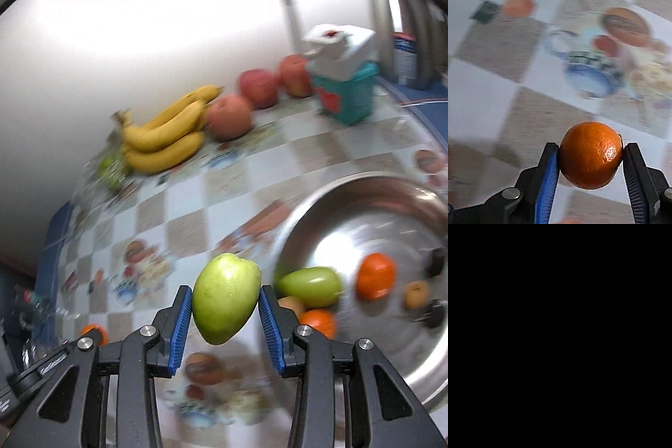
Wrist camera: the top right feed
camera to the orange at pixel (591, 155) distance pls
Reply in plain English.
Estimated at 0.109 meters.
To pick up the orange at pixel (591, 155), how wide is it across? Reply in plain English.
Around 0.032 meters, I'd say.
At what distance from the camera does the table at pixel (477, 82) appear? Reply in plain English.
That's 0.179 meters.
